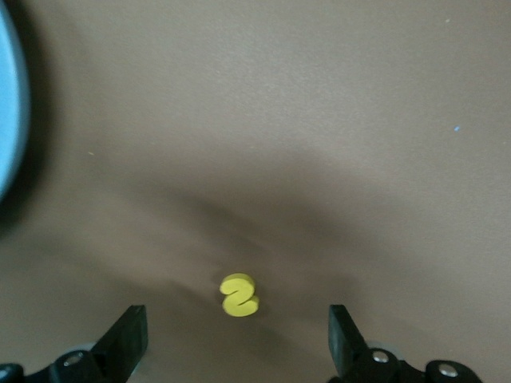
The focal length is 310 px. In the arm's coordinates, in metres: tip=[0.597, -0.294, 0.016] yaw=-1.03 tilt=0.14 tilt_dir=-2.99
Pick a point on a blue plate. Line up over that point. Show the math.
Blue plate: pixel (14, 100)
Where the gripper would land: (242, 289)
Offset right in the picture ≈ -0.106 m
Offset up in the picture ≈ 0.110 m
Picture right, in the arm's axes = (cos(yaw), sin(yaw)) = (cos(-1.03), sin(-1.03)) = (0.515, -0.857)
Picture up, in the arm's axes = (-sin(yaw), cos(yaw)) = (0.857, 0.515)
Move = offset right × picture right + offset up × picture up = -0.106 × (0.515, -0.857) + 0.110 × (0.857, 0.515) = (0.040, 0.147) m
New position = tip + move = (0.597, -0.294) + (0.040, 0.147) = (0.637, -0.147) m
Length of the move = √(0.040² + 0.147²) = 0.152 m
Lined up before the move (within 0.02 m)? 0.152 ≥ 0.02, so no
